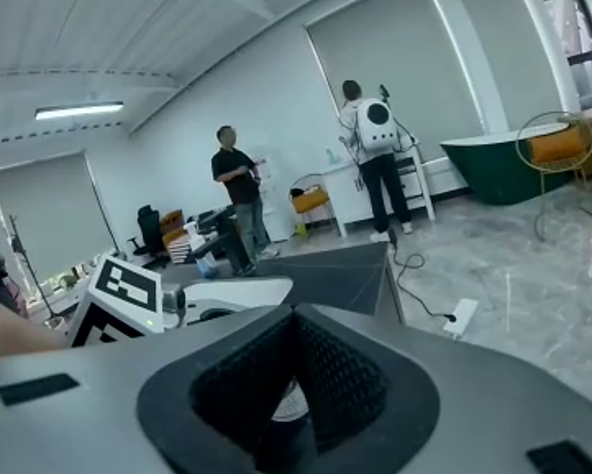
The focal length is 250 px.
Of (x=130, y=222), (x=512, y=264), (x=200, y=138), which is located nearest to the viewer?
(x=512, y=264)

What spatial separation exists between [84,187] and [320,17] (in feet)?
16.41

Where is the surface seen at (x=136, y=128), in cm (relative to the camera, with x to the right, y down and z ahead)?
(-333.5, -211.2, 425.1)

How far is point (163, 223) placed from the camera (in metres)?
4.46

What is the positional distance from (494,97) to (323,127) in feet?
6.71

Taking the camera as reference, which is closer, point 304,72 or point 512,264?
point 512,264

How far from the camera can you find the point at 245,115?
127.95 inches

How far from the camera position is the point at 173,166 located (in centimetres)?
424.2

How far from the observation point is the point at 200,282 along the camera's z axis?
28.20 inches

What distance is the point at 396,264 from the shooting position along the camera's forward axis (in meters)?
1.89

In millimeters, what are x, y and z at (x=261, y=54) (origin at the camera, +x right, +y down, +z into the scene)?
(-480, -2456, 2764)

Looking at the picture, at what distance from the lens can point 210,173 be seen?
392.8 centimetres

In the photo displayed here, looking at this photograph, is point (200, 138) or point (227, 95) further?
point (200, 138)

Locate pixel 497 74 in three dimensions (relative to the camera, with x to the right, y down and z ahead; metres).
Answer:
(2.236, -1.639, 1.856)

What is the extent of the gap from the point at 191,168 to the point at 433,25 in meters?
4.25

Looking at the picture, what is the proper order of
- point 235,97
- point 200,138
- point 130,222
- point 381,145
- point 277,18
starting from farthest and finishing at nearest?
point 130,222, point 200,138, point 235,97, point 277,18, point 381,145

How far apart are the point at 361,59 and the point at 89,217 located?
528.8cm

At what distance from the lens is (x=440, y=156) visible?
260.2 cm

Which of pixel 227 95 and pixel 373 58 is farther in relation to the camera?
pixel 227 95

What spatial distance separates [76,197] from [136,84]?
101.23 inches

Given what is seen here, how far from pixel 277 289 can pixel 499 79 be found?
3.15m

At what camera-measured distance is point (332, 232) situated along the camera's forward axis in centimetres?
304.3

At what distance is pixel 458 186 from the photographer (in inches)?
97.64
